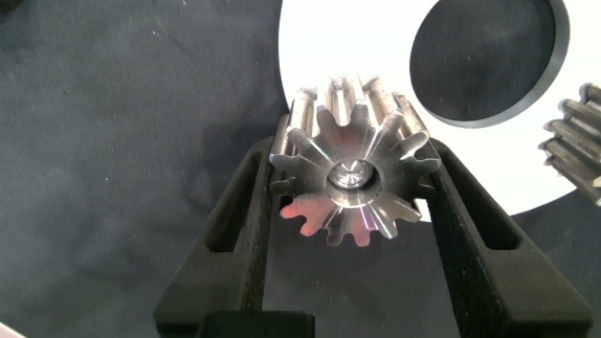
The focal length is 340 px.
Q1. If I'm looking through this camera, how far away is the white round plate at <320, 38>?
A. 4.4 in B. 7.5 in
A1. A. 4.4 in

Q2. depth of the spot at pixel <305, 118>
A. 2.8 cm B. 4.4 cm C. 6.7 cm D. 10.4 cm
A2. D. 10.4 cm

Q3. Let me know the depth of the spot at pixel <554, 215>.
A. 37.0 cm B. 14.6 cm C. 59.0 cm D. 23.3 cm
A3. B. 14.6 cm

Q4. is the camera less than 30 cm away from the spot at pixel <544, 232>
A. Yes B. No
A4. A. Yes

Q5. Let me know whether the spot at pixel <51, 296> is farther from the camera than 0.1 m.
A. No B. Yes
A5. B. Yes

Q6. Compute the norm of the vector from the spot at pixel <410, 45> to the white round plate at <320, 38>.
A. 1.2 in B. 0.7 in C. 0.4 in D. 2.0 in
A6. A. 1.2 in

